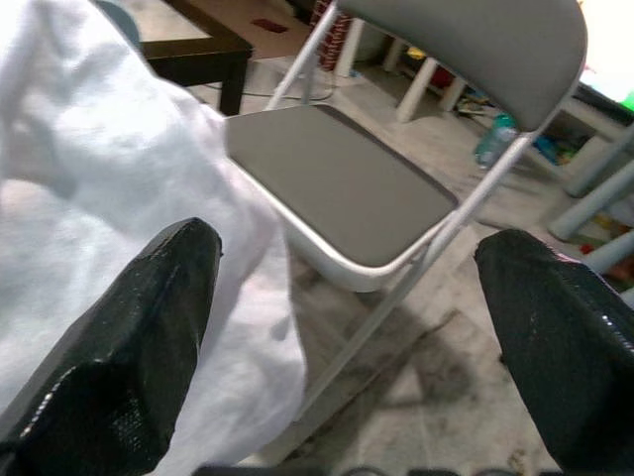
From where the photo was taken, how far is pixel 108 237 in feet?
0.482

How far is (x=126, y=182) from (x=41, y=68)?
45mm

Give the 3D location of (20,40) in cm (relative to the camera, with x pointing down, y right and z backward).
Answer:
(-6.4, -9.7, -13.0)

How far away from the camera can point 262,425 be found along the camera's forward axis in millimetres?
207

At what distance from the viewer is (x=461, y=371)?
0.983 m

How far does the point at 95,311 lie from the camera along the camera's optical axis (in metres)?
0.064

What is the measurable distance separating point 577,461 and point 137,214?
148 millimetres

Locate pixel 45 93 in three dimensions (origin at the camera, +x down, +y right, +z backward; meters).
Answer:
(-0.047, -0.091, -0.132)

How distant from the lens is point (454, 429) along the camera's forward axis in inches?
34.64

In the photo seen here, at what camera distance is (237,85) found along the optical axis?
2.999ft

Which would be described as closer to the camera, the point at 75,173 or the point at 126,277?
the point at 126,277

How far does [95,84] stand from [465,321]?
111.2 cm

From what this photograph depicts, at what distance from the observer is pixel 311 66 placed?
0.810 m

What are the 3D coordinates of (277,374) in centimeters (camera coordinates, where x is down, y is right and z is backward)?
(7.2, -2.0, -20.5)

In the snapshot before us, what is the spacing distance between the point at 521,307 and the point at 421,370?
3.112 feet

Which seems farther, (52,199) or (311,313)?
(311,313)

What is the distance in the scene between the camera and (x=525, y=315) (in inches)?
3.12

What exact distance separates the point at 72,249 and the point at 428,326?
3.325 ft

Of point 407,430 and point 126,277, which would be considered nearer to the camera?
point 126,277

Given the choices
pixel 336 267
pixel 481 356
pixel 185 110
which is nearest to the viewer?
pixel 185 110

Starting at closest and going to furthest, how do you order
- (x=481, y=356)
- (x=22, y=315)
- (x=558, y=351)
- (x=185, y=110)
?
1. (x=558, y=351)
2. (x=22, y=315)
3. (x=185, y=110)
4. (x=481, y=356)

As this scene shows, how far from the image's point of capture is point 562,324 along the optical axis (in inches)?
2.69

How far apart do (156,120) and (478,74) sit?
0.669 meters
